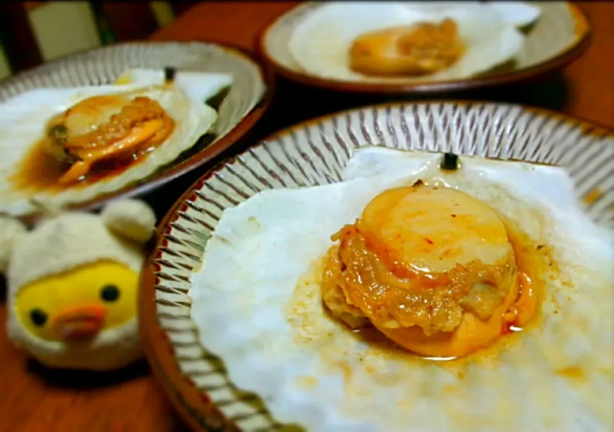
1. How much length does the small piece of meat near <105, 131> have? Answer in a sentence.
The real-world length of the small piece of meat near <105, 131> comes to approximately 52mm.
2. nearer the camera? the food on plate near <428, 272> or the small piece of meat near <105, 131>
Answer in a sentence.
Weighing the food on plate near <428, 272> against the small piece of meat near <105, 131> for camera distance, the nearer is the food on plate.
3. Check whether the width of the food on plate near <428, 272> is under 33mm.
No
